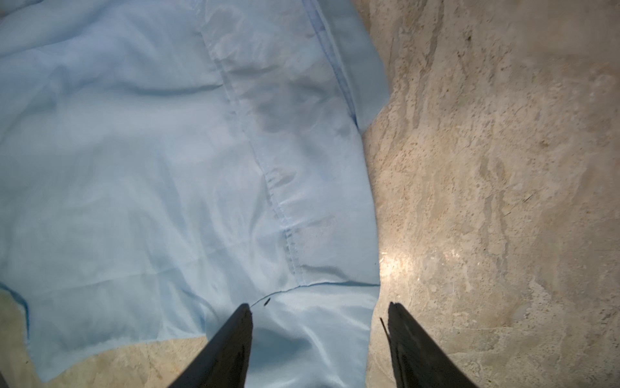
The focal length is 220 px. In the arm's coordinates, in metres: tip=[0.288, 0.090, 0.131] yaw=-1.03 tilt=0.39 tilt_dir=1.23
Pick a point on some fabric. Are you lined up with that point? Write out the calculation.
Fabric: pixel (186, 198)
Where the gripper would land: (347, 224)
Gap right in the image ≈ -0.186 m
Gap up in the image ≈ 0.015 m
Image right, in the arm's axes = (cos(yaw), sin(yaw)) = (cos(-1.03), sin(-1.03)) = (0.515, -0.857)
Image up, in the arm's axes = (-sin(yaw), cos(yaw)) = (0.857, 0.515)
Move = gap right × image right + gap up × image up = -0.186 × (0.515, -0.857) + 0.015 × (0.857, 0.515) = (-0.083, 0.167) m
Target = tip + move = (0.288, 0.090) + (-0.083, 0.167) = (0.205, 0.257) m
Length of the move = √((-0.083)² + 0.167²) = 0.186 m
Lined up (within 0.02 m)? 0.186 ≥ 0.02, so no
